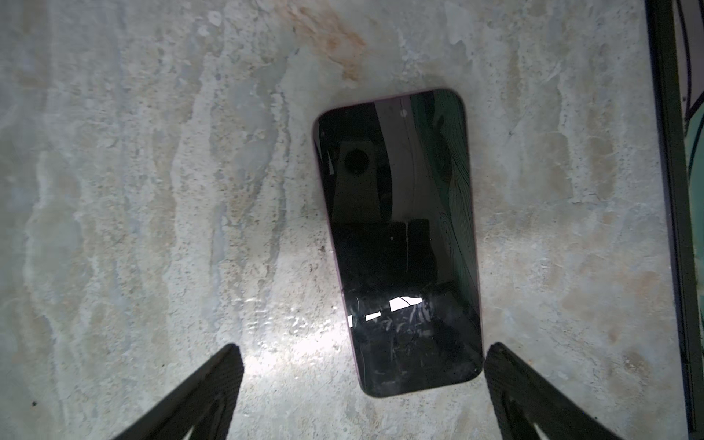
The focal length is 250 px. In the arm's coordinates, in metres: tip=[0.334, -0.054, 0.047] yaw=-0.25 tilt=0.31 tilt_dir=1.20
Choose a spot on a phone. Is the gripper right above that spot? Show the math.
Phone: at (392, 153)
Going straight down, the gripper lands at: (356, 307)
Offset right in the picture: about 0.018 m
Offset up in the picture: about 0.074 m
Picture right, in the arm's axes = (cos(yaw), sin(yaw)) = (cos(-0.25), sin(-0.25)) = (0.969, -0.247)
Picture up, in the arm's axes = (-sin(yaw), cos(yaw)) = (0.247, 0.969)
Move = offset right * picture right + offset up * picture up = 0.018 * (0.969, -0.247) + 0.074 * (0.247, 0.969) = (0.036, 0.067) m
Goal = tip + move = (0.334, -0.054) + (0.036, 0.067) = (0.370, 0.013) m
Distance to move = sqrt(0.036^2 + 0.067^2) = 0.076 m
Lined up (within 0.02 m)? 0.076 >= 0.02, so no
